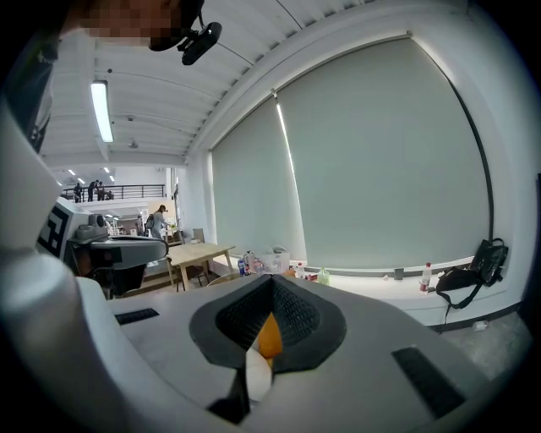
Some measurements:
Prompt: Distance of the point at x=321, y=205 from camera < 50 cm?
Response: no

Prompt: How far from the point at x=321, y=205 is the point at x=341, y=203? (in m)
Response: 0.175 m

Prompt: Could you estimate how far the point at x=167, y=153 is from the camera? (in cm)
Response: 252.1 cm

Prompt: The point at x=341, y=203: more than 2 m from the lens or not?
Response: no

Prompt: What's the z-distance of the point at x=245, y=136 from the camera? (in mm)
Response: 1658 mm

